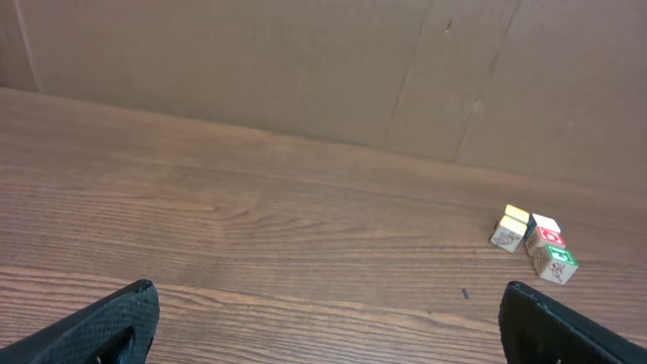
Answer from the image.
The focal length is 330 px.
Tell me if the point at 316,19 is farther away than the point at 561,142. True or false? false
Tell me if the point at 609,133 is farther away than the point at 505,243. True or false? true
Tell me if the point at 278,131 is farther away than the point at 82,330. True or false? true
